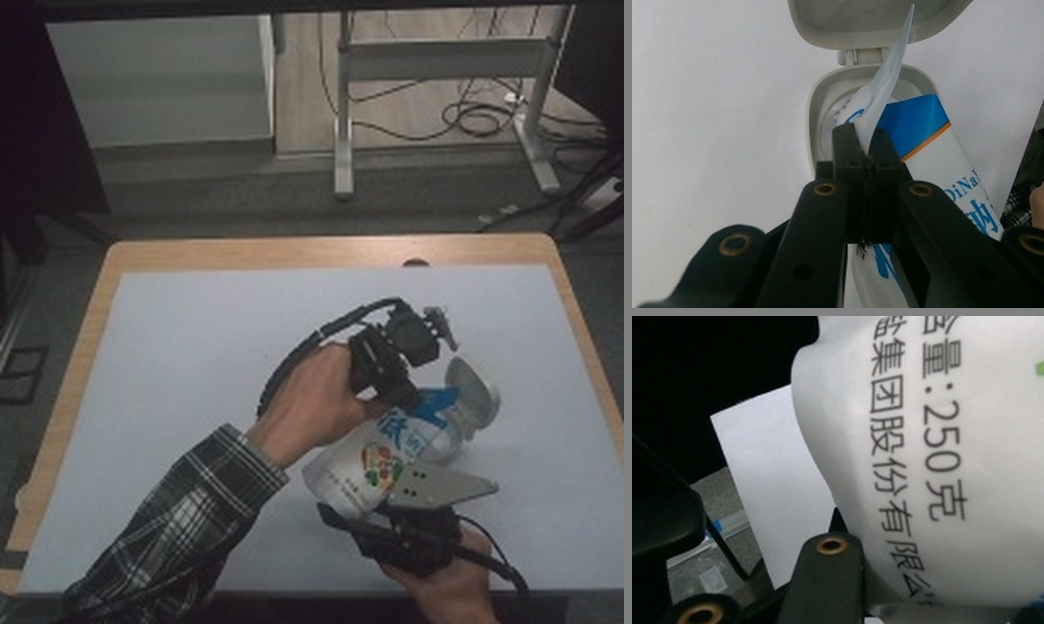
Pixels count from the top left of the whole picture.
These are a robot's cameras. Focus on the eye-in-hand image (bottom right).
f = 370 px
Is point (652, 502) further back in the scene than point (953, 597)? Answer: yes
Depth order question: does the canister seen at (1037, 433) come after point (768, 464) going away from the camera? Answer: no
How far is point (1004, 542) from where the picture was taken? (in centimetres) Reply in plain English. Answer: Along the camera's viewing axis, point (1004, 542) is 5.7 centimeters out.
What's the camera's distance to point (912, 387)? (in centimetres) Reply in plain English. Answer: The distance from the camera to point (912, 387) is 6.3 centimeters.
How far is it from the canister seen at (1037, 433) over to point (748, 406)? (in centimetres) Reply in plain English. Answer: distance from the canister seen at (1037, 433) to point (748, 406) is roughly 39.6 centimeters
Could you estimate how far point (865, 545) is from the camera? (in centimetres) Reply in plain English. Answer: Point (865, 545) is at a depth of 7.7 centimeters.
